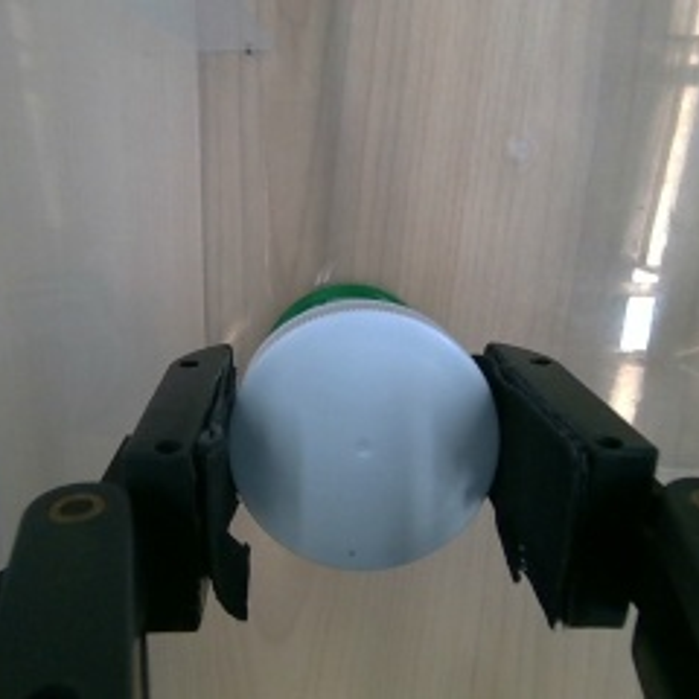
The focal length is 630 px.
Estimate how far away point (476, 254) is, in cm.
14.0
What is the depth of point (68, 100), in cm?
13.8
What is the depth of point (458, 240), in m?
0.140
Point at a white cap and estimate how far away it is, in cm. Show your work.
Pixel: (362, 444)
Endpoints: (364, 301), (364, 569)
Size in the image = 569 - 301 = 268 px
Real size ≈ 3.9 cm
Depth = focal length × real size / size in the image = 630 × 3.9 / 268 = 9.2 cm
